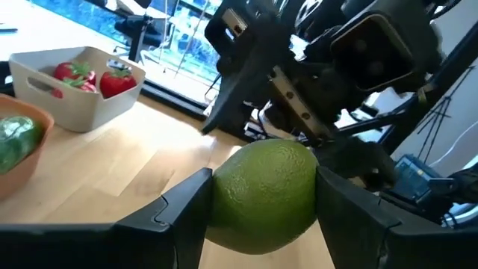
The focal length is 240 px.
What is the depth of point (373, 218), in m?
0.062
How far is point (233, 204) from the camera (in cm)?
9.2
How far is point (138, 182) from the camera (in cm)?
36.4
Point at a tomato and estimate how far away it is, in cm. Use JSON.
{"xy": [116, 81], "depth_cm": 48.1}
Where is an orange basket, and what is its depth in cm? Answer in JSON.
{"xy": [16, 178], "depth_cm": 26.6}
